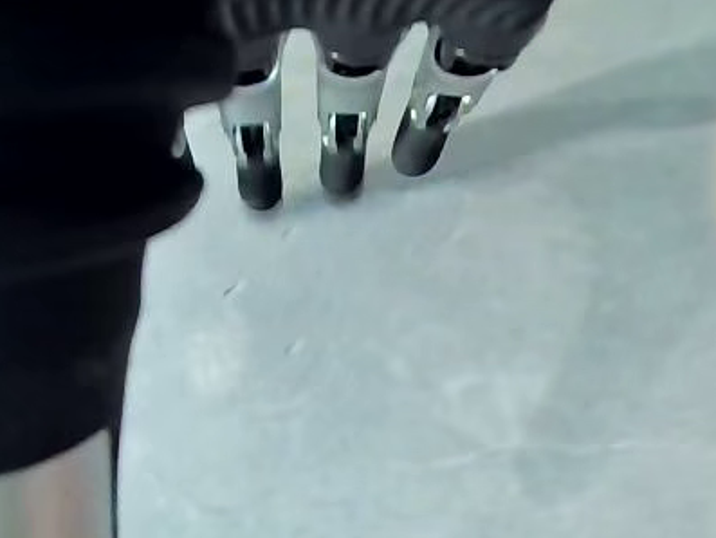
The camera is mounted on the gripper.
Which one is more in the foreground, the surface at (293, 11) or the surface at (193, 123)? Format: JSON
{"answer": "surface at (293, 11)"}
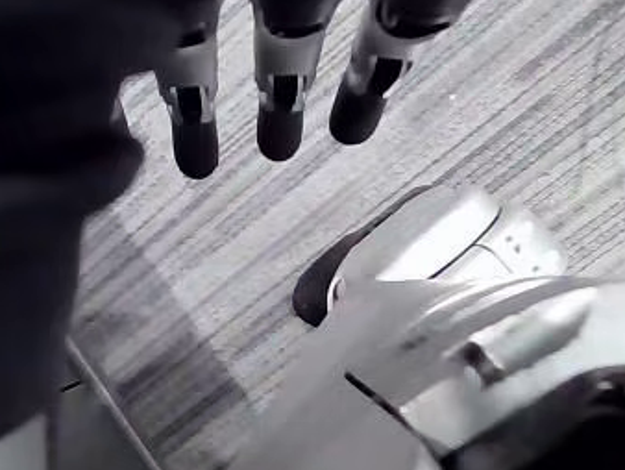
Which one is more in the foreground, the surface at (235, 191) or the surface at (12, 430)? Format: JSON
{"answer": "surface at (12, 430)"}
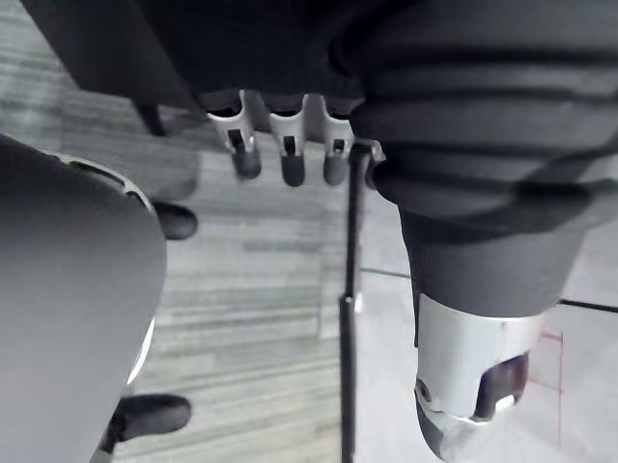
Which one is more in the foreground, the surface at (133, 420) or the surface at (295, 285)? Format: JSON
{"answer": "surface at (133, 420)"}
